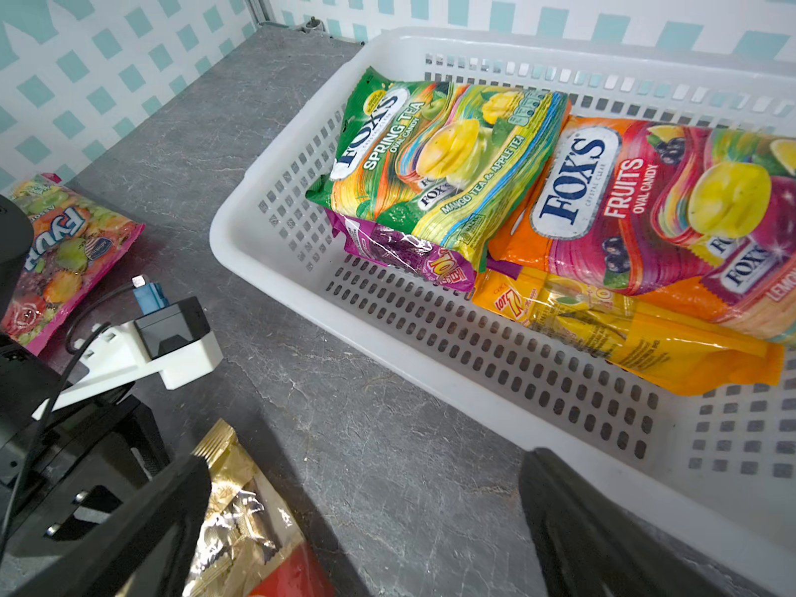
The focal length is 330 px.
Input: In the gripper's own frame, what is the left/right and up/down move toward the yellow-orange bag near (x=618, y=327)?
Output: You'd move 15.3cm to the right and 2.1cm down.
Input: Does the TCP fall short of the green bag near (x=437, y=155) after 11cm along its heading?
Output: Yes
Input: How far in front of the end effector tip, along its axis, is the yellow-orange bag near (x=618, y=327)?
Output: Approximately 11.1cm.
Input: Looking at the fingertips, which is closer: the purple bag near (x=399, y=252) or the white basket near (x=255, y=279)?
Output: My pick is the white basket.
